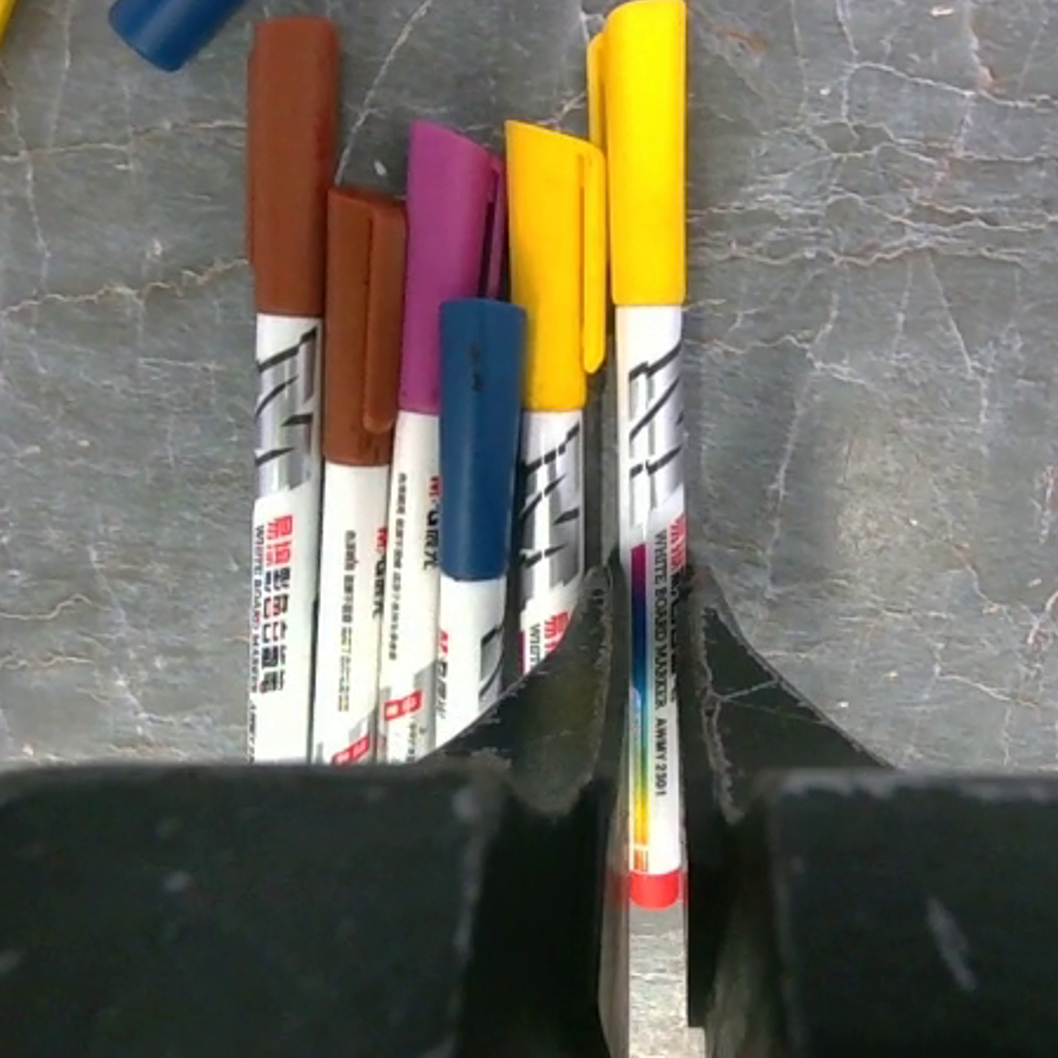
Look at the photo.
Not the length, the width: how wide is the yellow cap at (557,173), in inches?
0.5 inches
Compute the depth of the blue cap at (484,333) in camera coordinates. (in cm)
13.0 centimetres
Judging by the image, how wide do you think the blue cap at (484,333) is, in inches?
0.4 inches
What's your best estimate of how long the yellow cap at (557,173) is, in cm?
3.9 centimetres
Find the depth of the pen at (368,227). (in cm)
13.3 centimetres
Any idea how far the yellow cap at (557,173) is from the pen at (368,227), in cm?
2.9 centimetres
